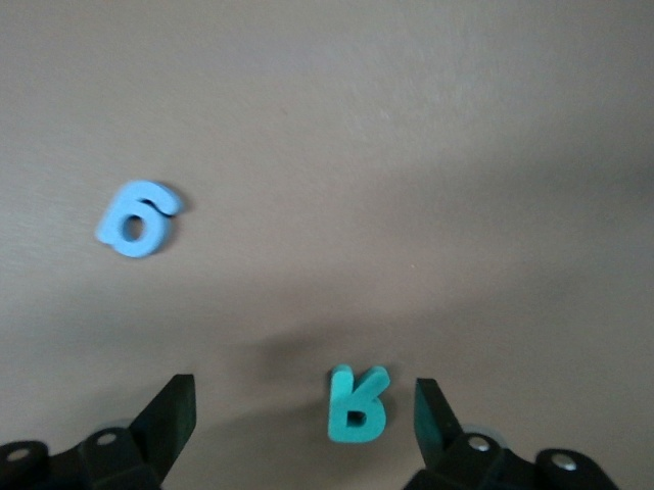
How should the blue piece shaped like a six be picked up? It should be grasped gently by its outer edges and lifted straight up.
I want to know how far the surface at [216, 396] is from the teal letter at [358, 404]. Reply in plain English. Best guess: 2.5 in.
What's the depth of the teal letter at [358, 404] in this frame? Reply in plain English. Somewhere near 6.8 in.
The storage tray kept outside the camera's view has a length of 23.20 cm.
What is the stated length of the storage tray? 23.20 cm
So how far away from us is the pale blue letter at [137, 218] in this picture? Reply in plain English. It's roughly 6.6 in from the lens.
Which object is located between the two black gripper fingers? The teal letter-shaped piece is located between the two gripper fingers.
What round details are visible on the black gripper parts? Silver-coloured screw heads
